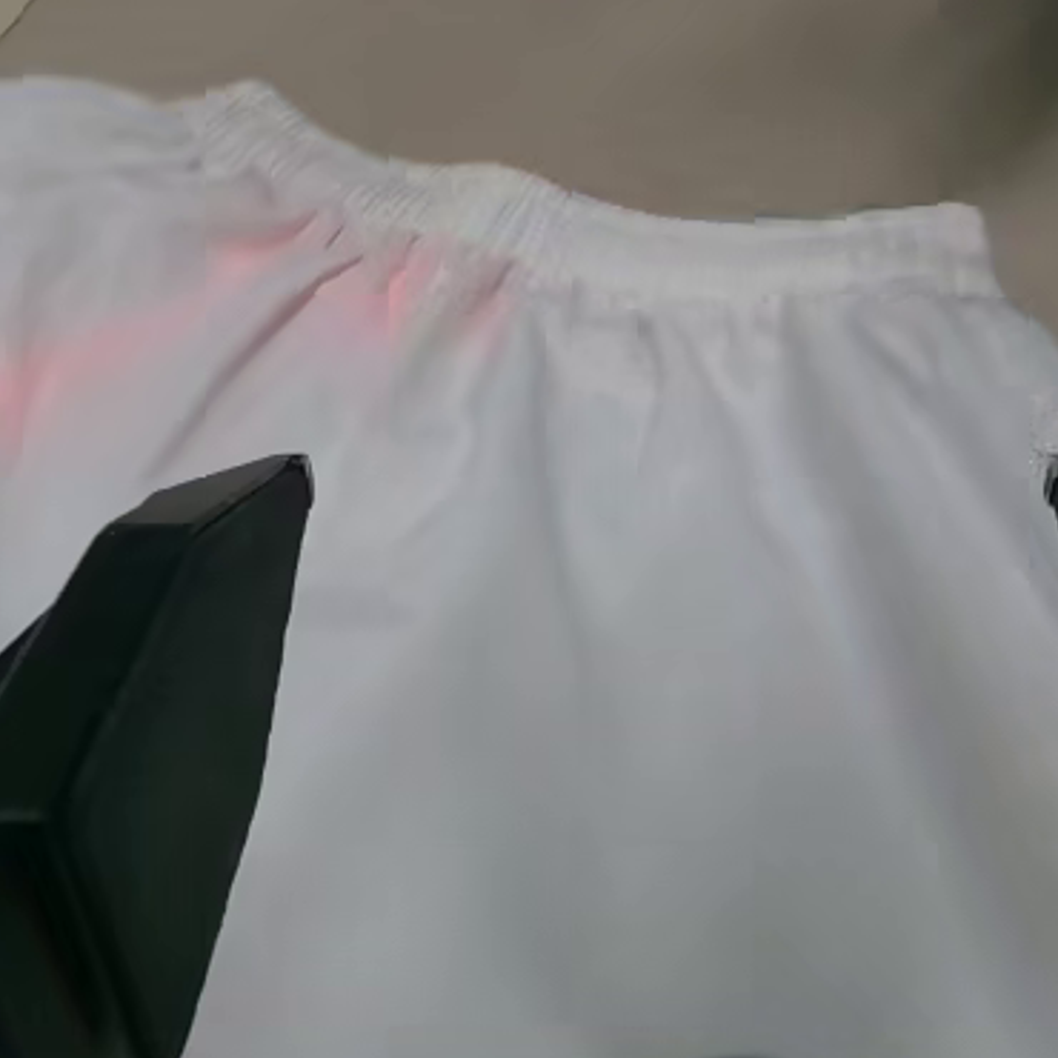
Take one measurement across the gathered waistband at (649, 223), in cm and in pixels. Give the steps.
Real span ~ 20.7 cm
Opposite edges: (200, 146), (995, 283)
Span in pixels = sqrt((995 - 200)**2 + (283 - 146)**2) = 807 px
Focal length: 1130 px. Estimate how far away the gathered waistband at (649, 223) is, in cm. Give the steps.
Distance from the camera = focal length * real span / span in pixels = 1130 * 20.7 / 807 = 29.0 cm
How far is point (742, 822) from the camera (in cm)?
18.9
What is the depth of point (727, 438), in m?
0.242
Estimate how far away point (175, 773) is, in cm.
7.4
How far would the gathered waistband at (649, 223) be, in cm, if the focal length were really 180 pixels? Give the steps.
Distance from the camera = focal length * real span / span in pixels = 180 * 20.7 / 807 = 4.6 cm
